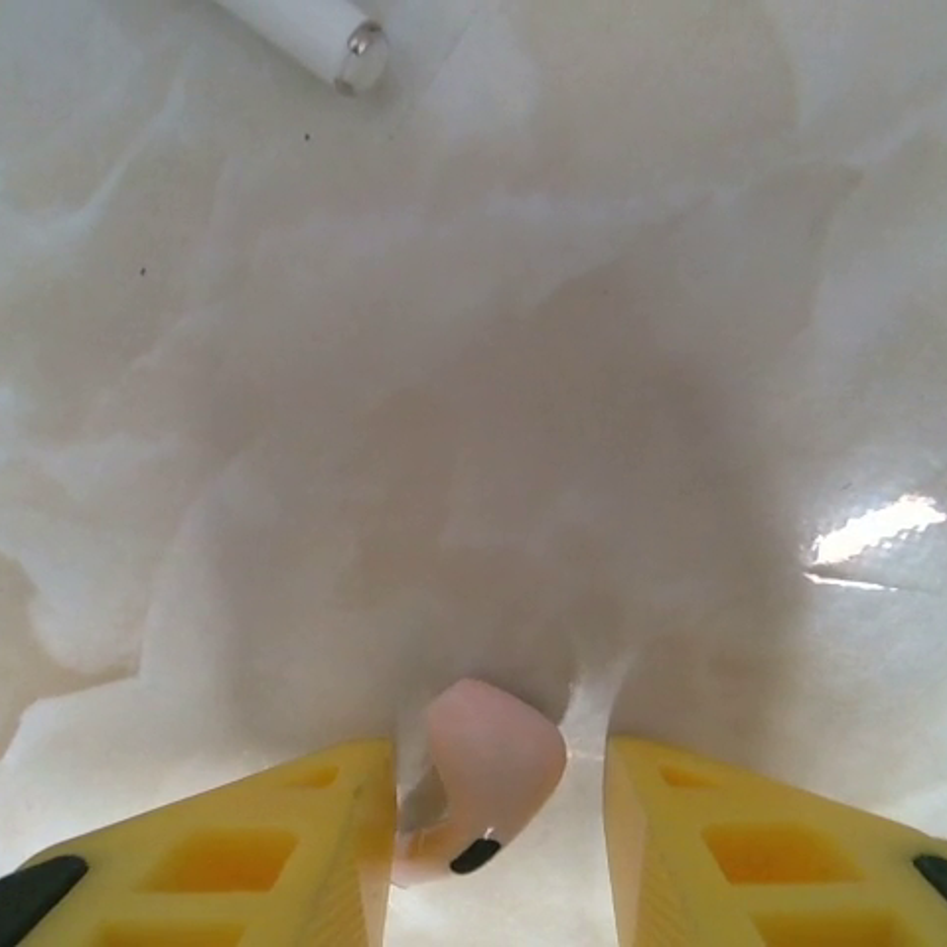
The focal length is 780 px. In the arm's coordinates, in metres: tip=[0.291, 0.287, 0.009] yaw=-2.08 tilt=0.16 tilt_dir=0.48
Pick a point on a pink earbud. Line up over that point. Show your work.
Pink earbud: pixel (498, 754)
Spot straight below the gripper: (500, 775)
Error right in the picture ≈ 0.001 m
Error up in the picture ≈ 0.007 m
Picture right, in the arm's axes = (cos(yaw), sin(yaw)) = (cos(-2.08), sin(-2.08)) = (-0.487, -0.873)
Picture up, in the arm's axes = (-sin(yaw), cos(yaw)) = (0.873, -0.487)
Move = error right * picture right + error up * picture up = 0.001 * (-0.487, -0.873) + 0.007 * (0.873, -0.487) = (0.006, -0.004) m
Target = tip + move = (0.291, 0.287) + (0.006, -0.004) = (0.297, 0.283) m
Length of the move = sqrt(0.006^2 + (-0.004)^2) = 0.007 m
Lined up already (within 0.02 m)? 0.007 < 0.02, so yes
